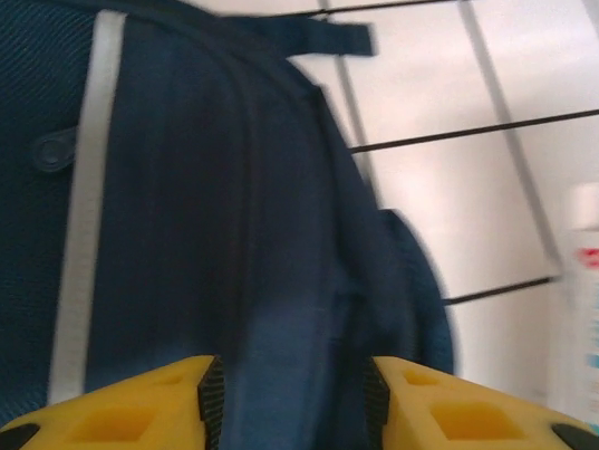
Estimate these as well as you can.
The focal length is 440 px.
1. Would you say the point at [57, 203] is behind the point at [567, 18], depth-wise, from the camera's view? Yes or no?
no
2. Depth reading at the point at [577, 46]? Give it in m.
From the viewpoint of this photo, the point at [577, 46] is 0.311m away.
3. Which is the more distant of the point at [353, 175] and the point at [80, 146]?
Of the pair the point at [353, 175] and the point at [80, 146], the one farther out is the point at [353, 175].
4. How far is the point at [567, 18] to the point at [80, 146]? Give it in m.
The Euclidean distance from the point at [567, 18] to the point at [80, 146] measures 0.336m.
